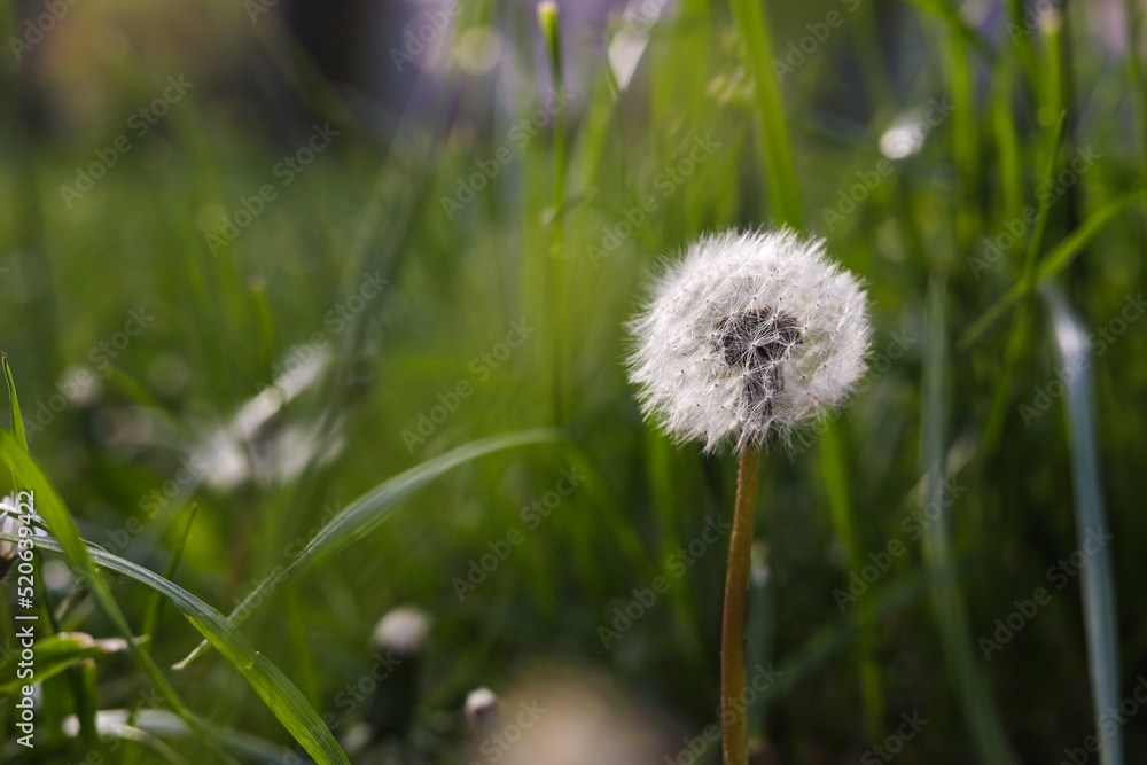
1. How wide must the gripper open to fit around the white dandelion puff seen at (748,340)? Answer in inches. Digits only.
1.8
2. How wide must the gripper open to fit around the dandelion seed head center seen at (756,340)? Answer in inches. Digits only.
0.6
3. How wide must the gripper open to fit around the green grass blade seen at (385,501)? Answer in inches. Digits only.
0.2
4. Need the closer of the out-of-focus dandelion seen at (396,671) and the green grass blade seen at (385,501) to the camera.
green grass blade
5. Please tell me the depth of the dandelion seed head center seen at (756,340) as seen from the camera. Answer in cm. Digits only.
21.2
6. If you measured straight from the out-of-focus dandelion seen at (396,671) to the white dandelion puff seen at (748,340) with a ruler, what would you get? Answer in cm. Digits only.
13.3
